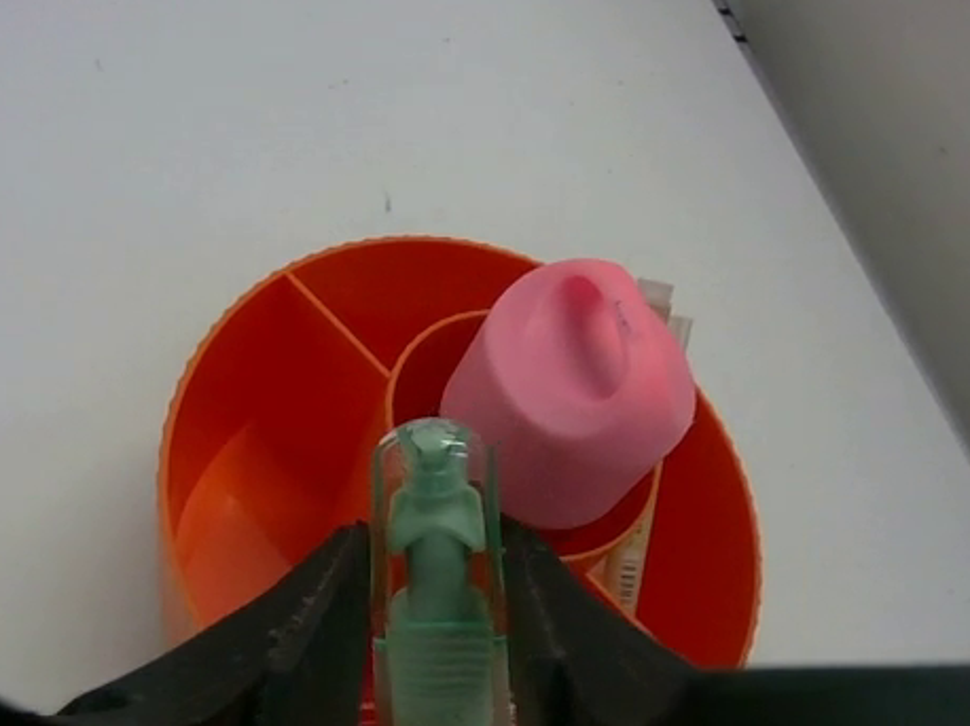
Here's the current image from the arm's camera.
Q1. After a 180-degree roll of the camera about its lens axis, is the round orange cup at (282, 407) pictured to the right or left of the pink cap at (575, 382)?
A1. right

Q2. Is the pink cap at (575, 382)'s center x pixel coordinate greater than the round orange cup at (282, 407)'s?
A2. yes

Q3. If the camera's near clipping plane were pushed steadily outward, which of the round orange cup at (282, 407) or the pink cap at (575, 382) would get clipped first?
A3. the pink cap

